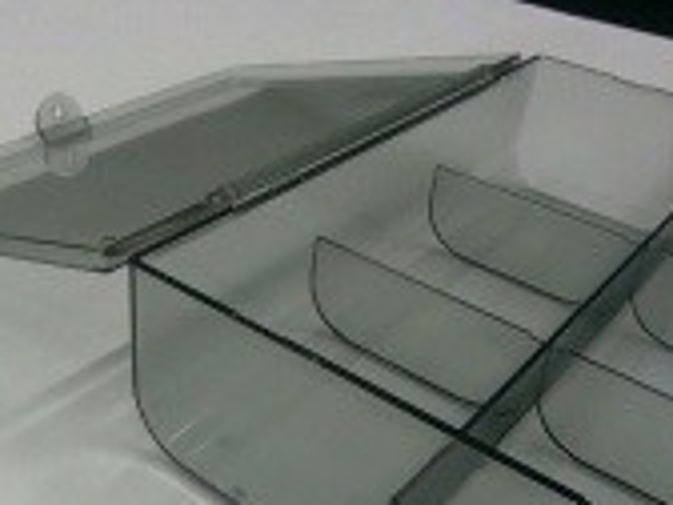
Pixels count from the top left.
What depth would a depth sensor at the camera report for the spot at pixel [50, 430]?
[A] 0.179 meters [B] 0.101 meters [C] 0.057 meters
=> [A]
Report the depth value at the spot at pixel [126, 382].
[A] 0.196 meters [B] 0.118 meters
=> [A]
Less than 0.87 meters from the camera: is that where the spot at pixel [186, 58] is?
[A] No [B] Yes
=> [B]
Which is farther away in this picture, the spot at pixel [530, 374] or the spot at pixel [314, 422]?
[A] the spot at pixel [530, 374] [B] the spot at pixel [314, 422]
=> [A]
